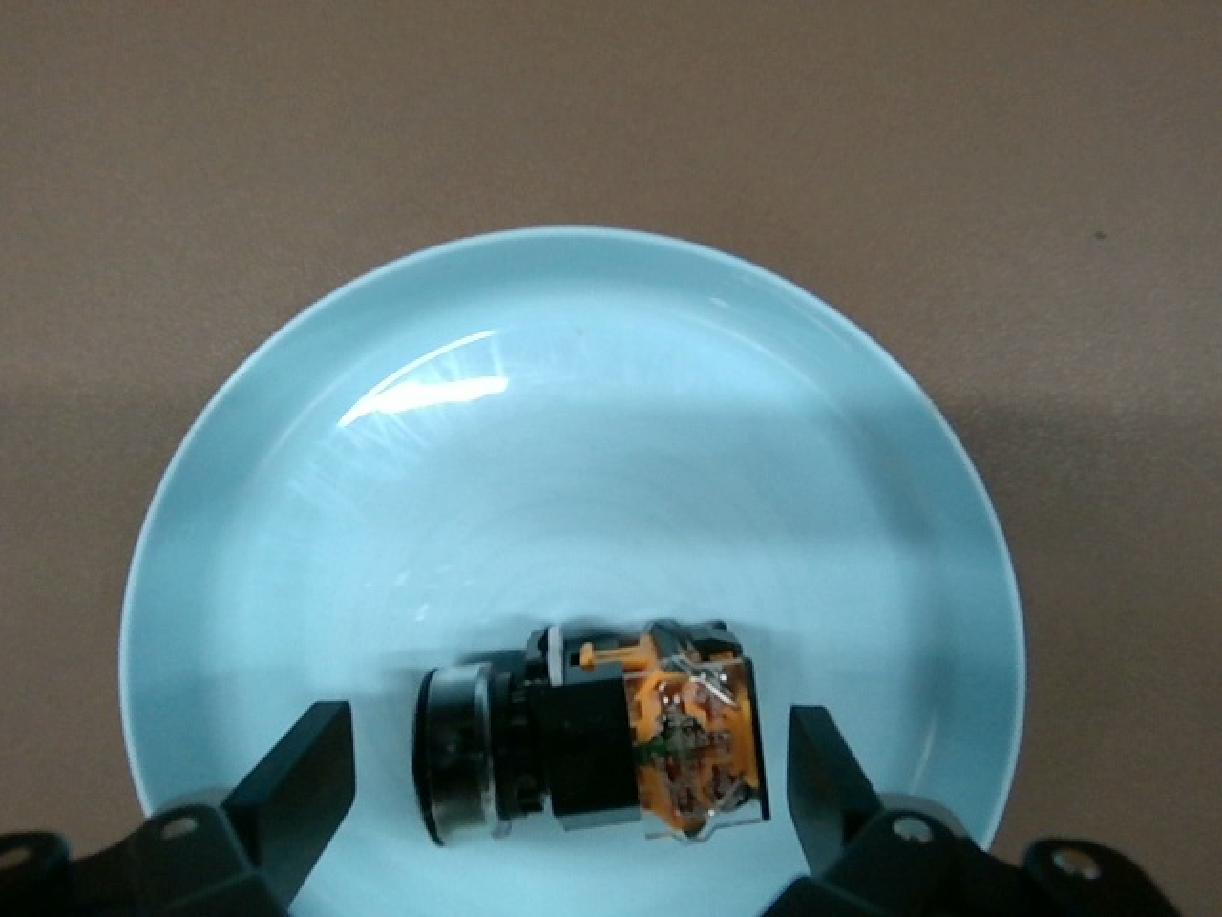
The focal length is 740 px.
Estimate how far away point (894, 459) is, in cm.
15.4
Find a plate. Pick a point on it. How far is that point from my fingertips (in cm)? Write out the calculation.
Where the fingertips would meet: at (570, 746), depth ~ 16.4 cm
Plate: at (524, 430), depth ~ 16.1 cm
Forward = object depth - fingertip depth = 16.1 - 16.4 = -0.3 cm
Right of the fingertips ~ -1.0 cm
Down from the fingertips ~ -7.0 cm
Total distance = sqrt(forward**2 + right**2 + down**2) = sqrt((-0.3)**2 + (-1.0)**2 + (-7.0)**2) = 7.1 cm
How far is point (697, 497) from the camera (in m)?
0.162
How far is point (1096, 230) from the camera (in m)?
0.165
